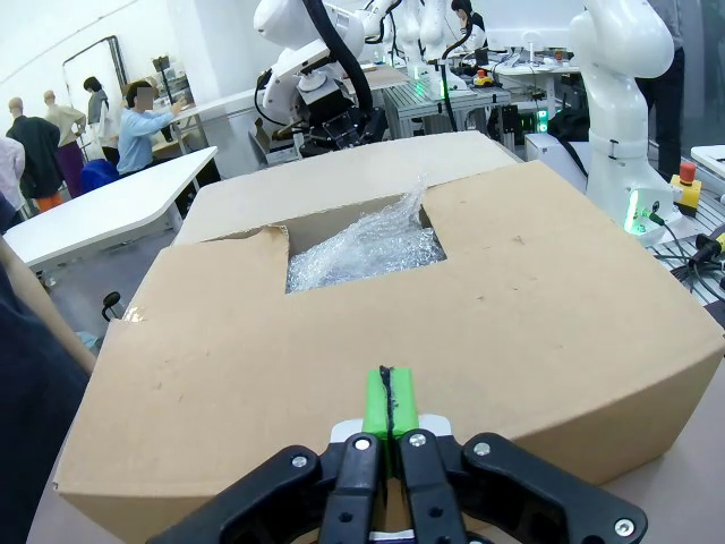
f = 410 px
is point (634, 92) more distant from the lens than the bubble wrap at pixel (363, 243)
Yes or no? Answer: Yes.
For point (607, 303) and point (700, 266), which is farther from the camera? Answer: point (700, 266)
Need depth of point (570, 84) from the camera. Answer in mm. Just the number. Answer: 1886
